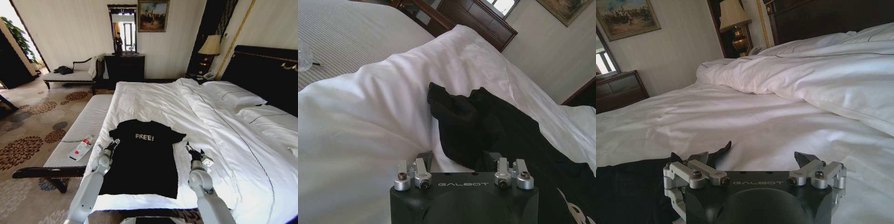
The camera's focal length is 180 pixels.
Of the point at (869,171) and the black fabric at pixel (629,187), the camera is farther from the black fabric at pixel (629,187).
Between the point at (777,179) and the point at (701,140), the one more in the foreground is the point at (777,179).
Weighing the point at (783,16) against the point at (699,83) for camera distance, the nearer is the point at (699,83).
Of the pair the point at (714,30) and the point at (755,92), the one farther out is the point at (714,30).
